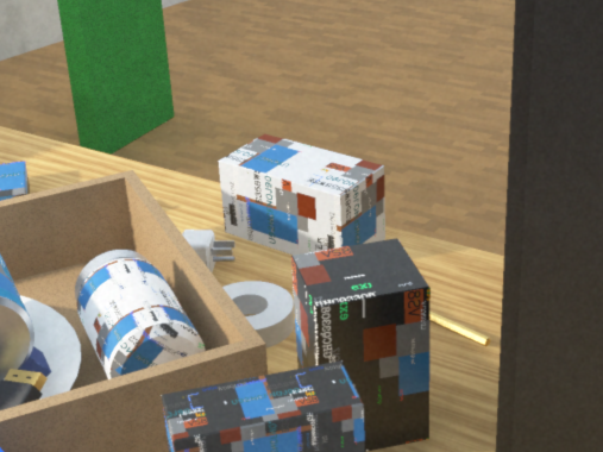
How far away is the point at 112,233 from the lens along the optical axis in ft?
3.356

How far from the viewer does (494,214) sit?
2771 millimetres

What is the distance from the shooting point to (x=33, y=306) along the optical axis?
920mm

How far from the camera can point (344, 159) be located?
1.016 m

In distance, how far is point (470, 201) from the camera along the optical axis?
2834 mm

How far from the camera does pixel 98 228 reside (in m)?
1.015

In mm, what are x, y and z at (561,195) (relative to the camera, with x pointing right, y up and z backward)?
(121, 14, -549)

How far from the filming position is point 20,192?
3.589 feet

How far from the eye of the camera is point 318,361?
74.4 cm

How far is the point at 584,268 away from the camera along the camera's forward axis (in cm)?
56.5

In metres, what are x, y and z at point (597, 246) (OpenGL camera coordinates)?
(0.140, -0.010, -0.558)
